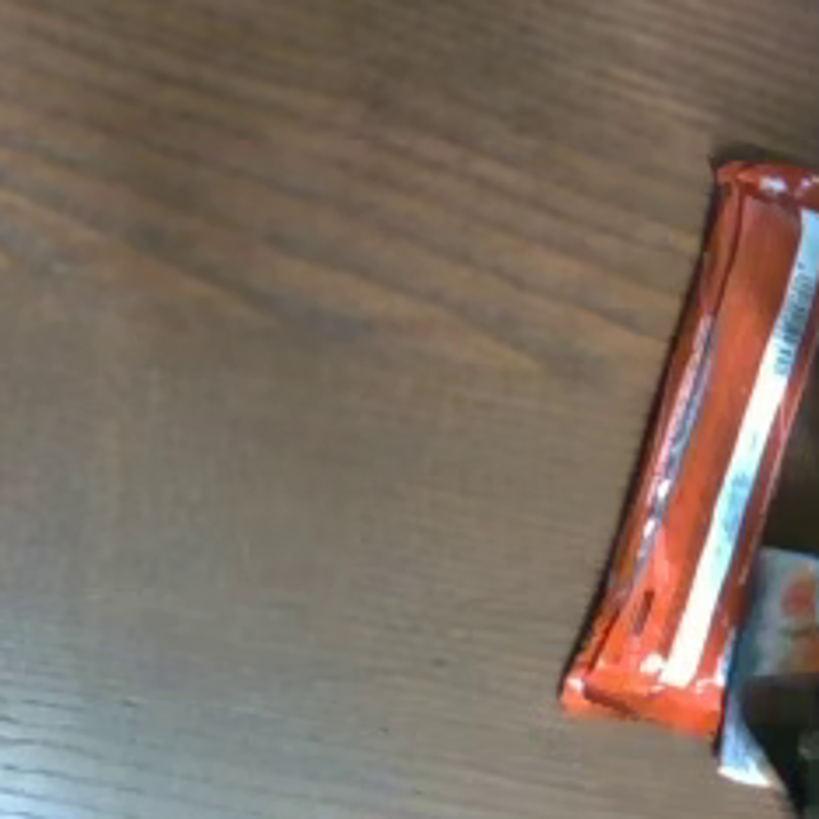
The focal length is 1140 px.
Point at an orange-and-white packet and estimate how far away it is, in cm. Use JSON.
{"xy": [645, 673], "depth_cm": 35.0}
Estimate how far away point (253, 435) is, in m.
0.34
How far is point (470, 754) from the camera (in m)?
0.36
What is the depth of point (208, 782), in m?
0.34
